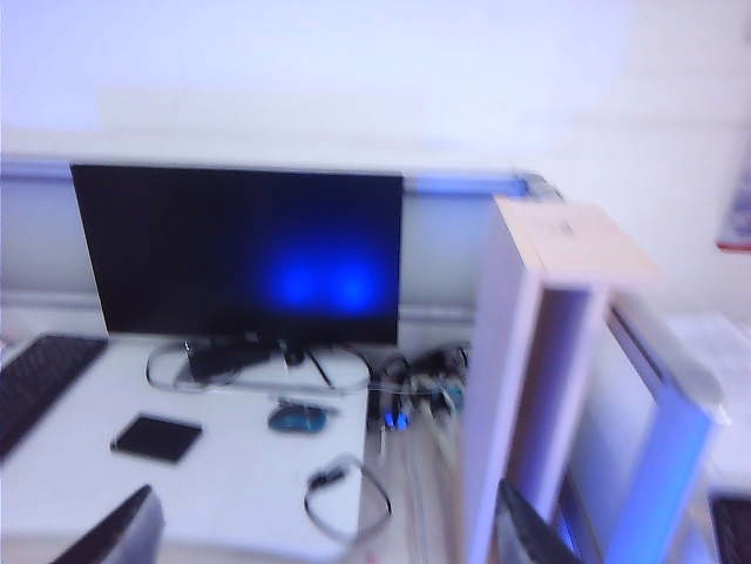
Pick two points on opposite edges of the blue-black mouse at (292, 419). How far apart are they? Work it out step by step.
True size ≈ 9.5 cm
Endpoints: (269, 419), (326, 419)
Size in pixels = 326 - 269 = 57 px
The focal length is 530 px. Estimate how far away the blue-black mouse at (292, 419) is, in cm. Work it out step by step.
Depth = focal length × true size / size in pixels = 530 × 9.5 / 57 = 88.3 cm
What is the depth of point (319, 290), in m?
0.935
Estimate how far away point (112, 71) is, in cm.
92.2
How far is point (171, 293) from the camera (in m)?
0.956
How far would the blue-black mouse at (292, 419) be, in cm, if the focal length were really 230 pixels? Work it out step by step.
Depth = focal length × true size / size in pixels = 230 × 9.5 / 57 = 38.3 cm
